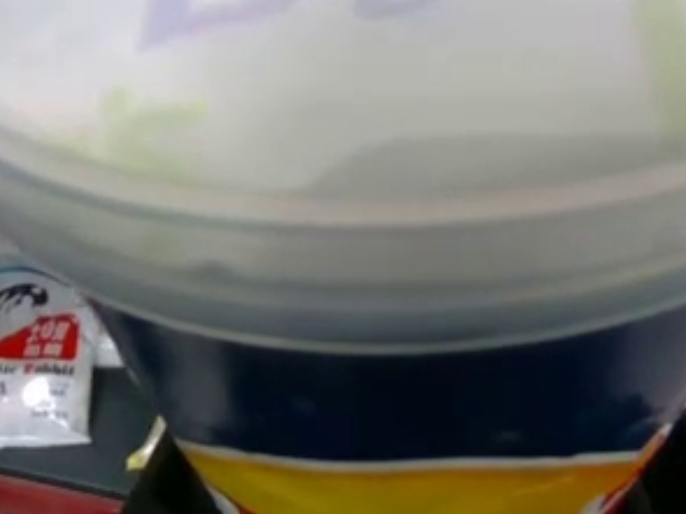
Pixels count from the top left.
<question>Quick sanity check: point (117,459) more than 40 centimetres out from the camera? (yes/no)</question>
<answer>Yes</answer>
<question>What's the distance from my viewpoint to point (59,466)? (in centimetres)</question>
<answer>Depth: 64.9 centimetres.</answer>
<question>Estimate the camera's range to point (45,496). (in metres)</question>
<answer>Close to 0.647 metres.</answer>
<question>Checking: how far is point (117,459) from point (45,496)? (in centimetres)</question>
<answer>~6.9 centimetres</answer>
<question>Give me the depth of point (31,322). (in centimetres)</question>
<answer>Somewhere near 68.4 centimetres.</answer>
